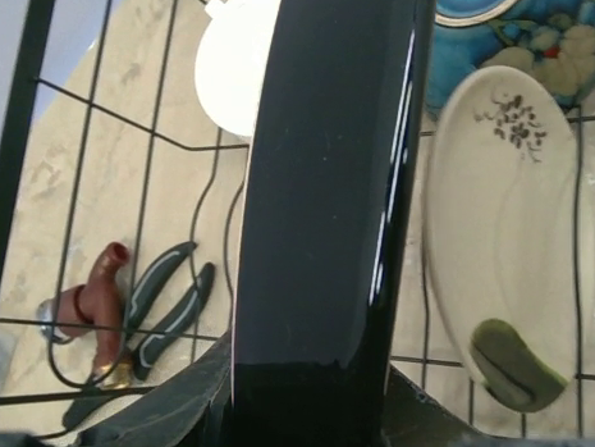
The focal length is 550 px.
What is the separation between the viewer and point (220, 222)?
41.1 centimetres

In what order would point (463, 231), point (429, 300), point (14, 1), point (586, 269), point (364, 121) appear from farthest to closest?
point (14, 1) > point (429, 300) > point (586, 269) > point (463, 231) > point (364, 121)

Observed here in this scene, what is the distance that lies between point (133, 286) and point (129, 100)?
6.49 inches

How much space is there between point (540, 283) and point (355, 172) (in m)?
0.23

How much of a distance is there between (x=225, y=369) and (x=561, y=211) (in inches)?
9.91

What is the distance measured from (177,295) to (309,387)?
1.125 feet

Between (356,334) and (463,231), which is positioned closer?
(356,334)

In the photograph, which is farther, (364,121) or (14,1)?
(14,1)

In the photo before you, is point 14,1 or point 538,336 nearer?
point 538,336

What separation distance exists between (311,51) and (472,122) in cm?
16.8

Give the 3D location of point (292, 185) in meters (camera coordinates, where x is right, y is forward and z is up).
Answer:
(-0.001, 0.089, 0.006)

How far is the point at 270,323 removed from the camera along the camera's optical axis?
88 mm

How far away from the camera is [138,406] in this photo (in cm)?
8.6

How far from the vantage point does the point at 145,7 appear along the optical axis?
0.51 metres

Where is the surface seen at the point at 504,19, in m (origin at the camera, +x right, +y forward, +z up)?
(0.096, 0.250, 0.094)

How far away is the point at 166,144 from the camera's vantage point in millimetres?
456

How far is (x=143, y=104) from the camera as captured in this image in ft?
1.57

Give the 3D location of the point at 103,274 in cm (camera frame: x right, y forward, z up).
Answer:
(-14.5, 42.3, -3.9)

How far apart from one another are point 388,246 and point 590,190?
263 mm

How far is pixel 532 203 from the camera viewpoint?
0.28m

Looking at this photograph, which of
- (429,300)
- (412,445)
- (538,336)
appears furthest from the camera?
(429,300)

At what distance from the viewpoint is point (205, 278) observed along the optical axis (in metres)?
0.40

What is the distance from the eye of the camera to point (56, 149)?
52.1 centimetres
